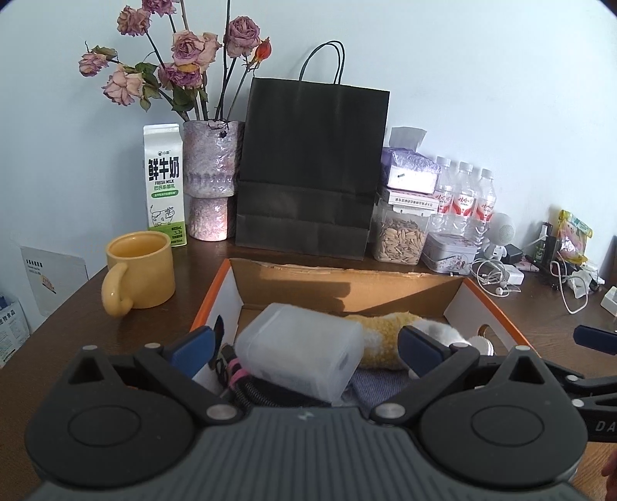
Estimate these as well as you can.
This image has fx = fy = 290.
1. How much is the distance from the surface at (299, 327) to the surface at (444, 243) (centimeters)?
approximately 42.5 centimetres
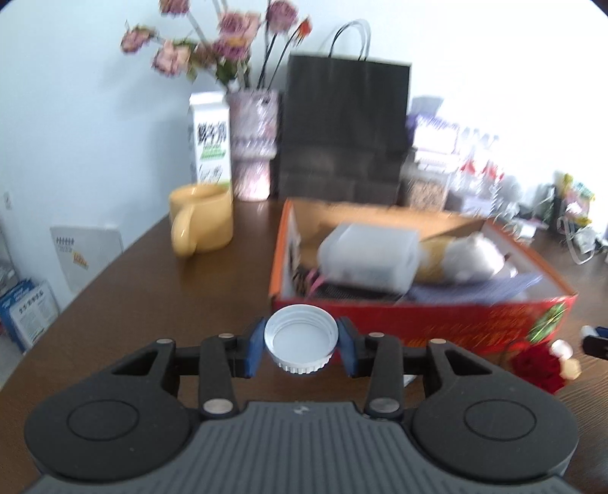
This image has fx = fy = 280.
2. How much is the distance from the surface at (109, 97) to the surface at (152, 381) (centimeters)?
approximately 89.8 centimetres
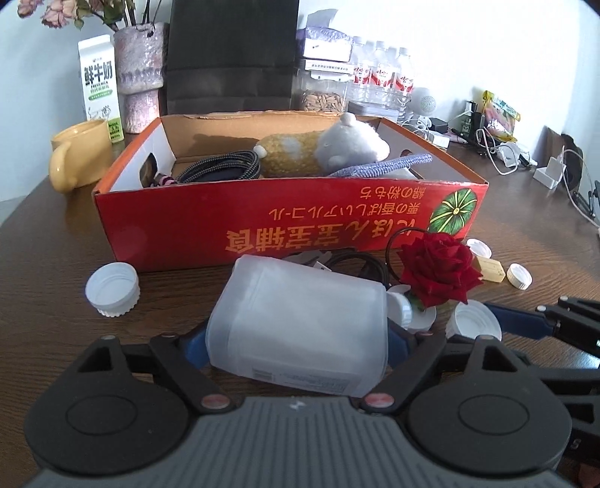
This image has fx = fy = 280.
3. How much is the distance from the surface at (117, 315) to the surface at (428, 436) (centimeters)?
approximately 18.7 centimetres
